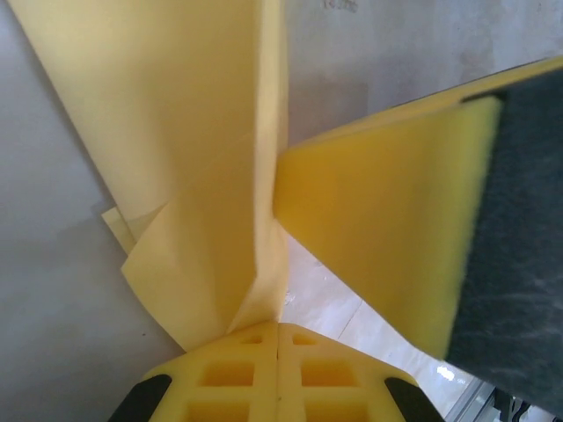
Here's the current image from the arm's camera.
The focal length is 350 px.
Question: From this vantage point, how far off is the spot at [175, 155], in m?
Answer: 0.068 m.

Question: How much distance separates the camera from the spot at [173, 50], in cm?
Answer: 6.4 cm.

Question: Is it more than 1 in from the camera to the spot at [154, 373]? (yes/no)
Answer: yes

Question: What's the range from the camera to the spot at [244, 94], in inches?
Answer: 2.9 in or so.

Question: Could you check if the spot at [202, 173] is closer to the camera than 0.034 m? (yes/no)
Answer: no

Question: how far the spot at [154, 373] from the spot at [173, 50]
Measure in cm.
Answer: Roughly 6.1 cm in a straight line.

